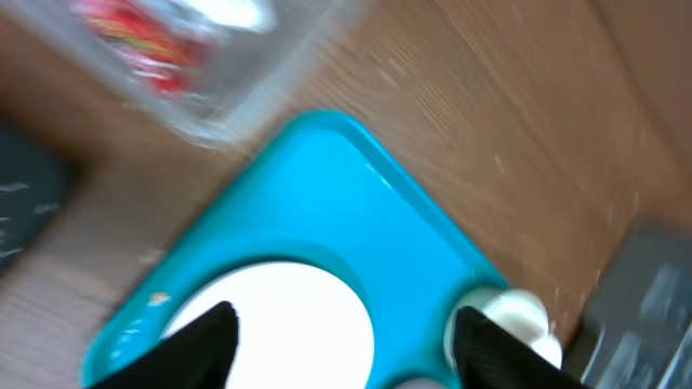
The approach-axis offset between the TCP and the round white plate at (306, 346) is 157 mm.
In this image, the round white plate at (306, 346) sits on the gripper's left.
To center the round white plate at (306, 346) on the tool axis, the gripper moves 37 mm left and 194 mm down.
